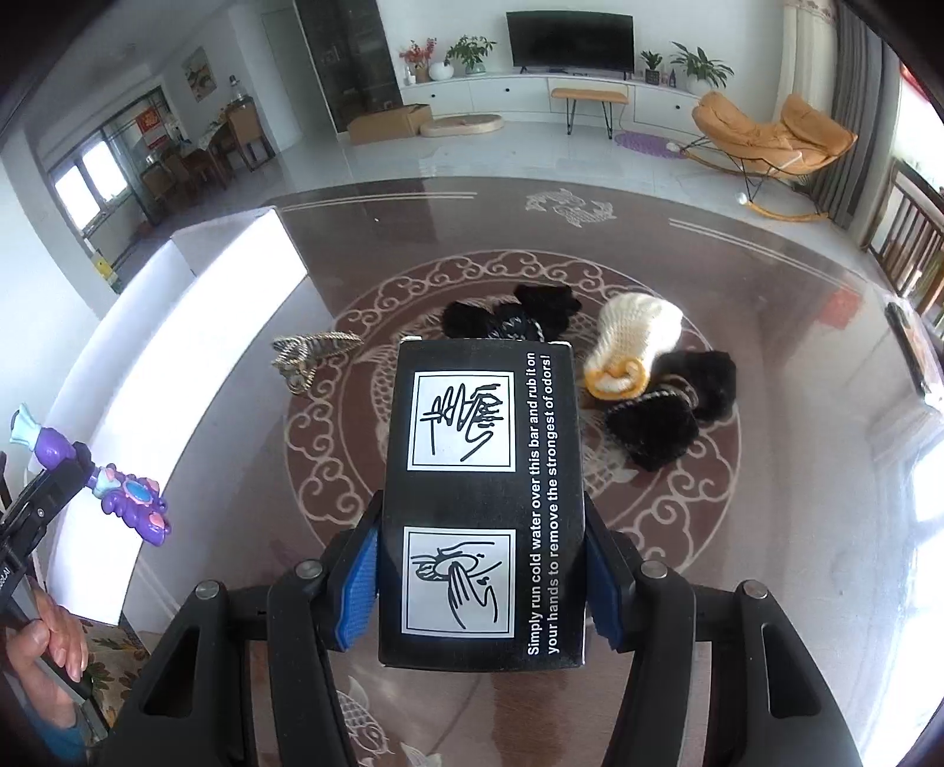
**Question:** Which vertical edge of the picture, right or left, is furthest from the cream knit glove?
**Answer:** left

**Question:** Which way should the wrist camera pan, right or left, to push the cream knit glove out of the image soonest?
**Answer:** left

